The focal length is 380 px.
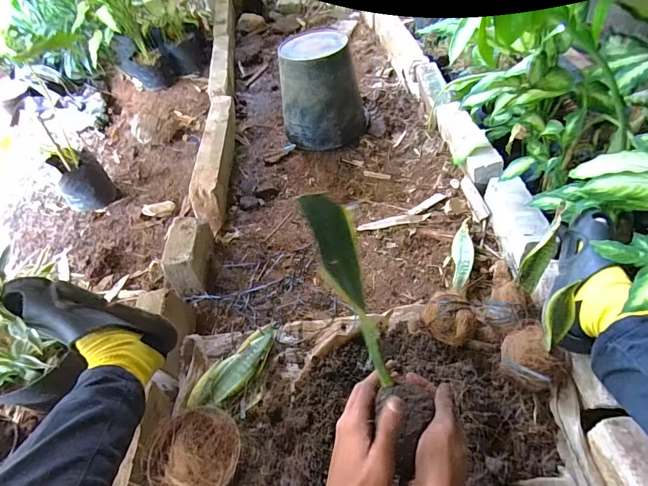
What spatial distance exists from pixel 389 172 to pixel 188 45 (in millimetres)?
1318

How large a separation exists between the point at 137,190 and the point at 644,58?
145.5 cm

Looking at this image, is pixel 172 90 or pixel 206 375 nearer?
pixel 206 375

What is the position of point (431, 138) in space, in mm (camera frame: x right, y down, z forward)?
(380, -369, 1347)

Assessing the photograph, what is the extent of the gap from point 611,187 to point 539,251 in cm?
23.3

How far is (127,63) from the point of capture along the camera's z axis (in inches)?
77.86

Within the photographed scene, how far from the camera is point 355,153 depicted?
1389 millimetres

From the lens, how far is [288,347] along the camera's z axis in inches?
34.75

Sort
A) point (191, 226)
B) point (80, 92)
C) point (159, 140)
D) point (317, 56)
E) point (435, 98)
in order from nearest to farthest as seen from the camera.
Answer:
point (191, 226)
point (317, 56)
point (435, 98)
point (159, 140)
point (80, 92)

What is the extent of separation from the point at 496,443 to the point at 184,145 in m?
1.425

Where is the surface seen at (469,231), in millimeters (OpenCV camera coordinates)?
(388, -29, 1020)

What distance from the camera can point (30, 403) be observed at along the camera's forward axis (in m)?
0.700

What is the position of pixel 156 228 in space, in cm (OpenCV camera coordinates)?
(-53.7, -4.7, 122.5)

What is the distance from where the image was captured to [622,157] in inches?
26.76

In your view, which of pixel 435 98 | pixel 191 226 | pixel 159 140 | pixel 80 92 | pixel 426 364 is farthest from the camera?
pixel 80 92

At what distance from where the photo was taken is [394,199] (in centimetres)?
121.8

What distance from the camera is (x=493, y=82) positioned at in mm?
895

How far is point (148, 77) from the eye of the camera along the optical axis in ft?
6.080

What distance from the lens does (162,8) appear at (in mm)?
1793

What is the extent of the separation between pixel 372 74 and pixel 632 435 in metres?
1.608

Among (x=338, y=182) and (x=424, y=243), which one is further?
(x=338, y=182)

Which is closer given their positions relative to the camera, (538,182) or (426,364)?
(426,364)

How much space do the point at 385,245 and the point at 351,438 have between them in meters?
0.752
